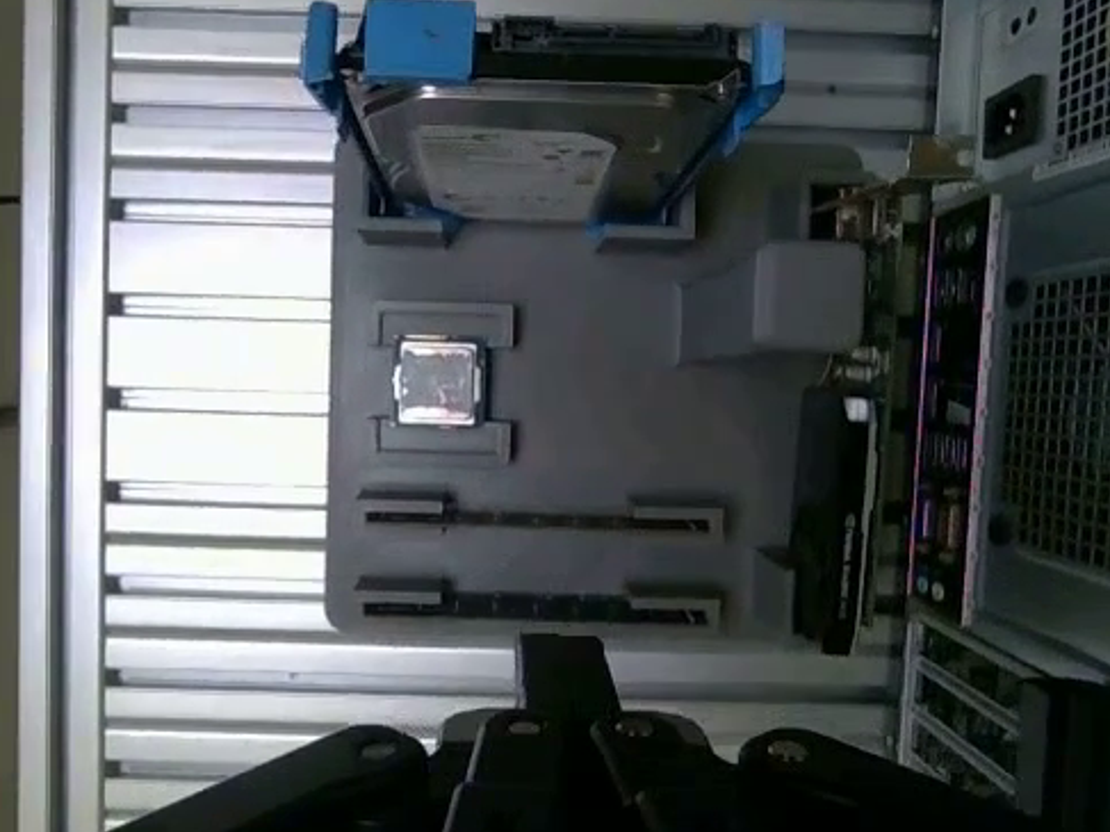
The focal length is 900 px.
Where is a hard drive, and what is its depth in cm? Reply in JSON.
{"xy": [523, 117], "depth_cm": 23.6}
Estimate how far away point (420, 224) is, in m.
0.329
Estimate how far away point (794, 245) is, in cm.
23.2
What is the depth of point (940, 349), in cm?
35.2
